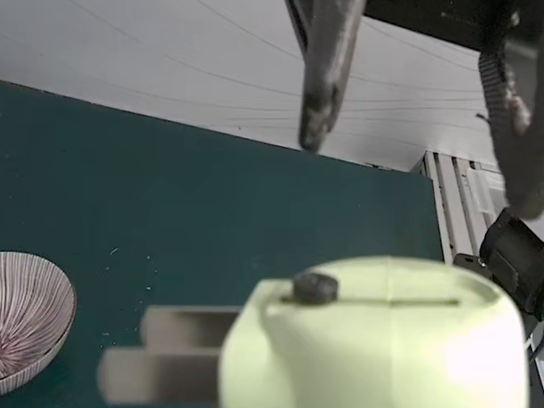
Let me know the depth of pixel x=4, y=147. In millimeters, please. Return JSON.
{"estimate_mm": 666}

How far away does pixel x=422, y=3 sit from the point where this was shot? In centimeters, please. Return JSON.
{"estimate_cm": 14.0}

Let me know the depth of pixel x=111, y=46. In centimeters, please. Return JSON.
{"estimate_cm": 77.4}

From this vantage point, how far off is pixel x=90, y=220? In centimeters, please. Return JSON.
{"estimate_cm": 60.5}

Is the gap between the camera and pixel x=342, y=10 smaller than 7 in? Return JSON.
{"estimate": true}

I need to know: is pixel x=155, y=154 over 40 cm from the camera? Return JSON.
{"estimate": true}

